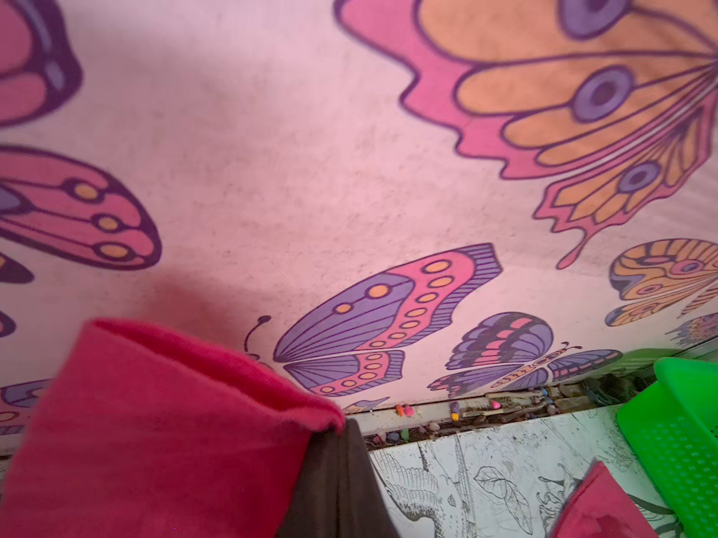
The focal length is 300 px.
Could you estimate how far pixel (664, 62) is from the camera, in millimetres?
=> Roughly 107 millimetres from the viewpoint.
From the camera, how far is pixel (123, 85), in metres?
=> I'd say 0.067 metres.
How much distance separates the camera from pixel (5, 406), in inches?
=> Estimated at 5.8 inches.
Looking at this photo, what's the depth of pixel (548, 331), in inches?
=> It's about 11.0 inches away.
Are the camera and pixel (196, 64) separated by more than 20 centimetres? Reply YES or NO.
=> NO.
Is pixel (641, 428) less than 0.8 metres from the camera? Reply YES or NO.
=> YES.
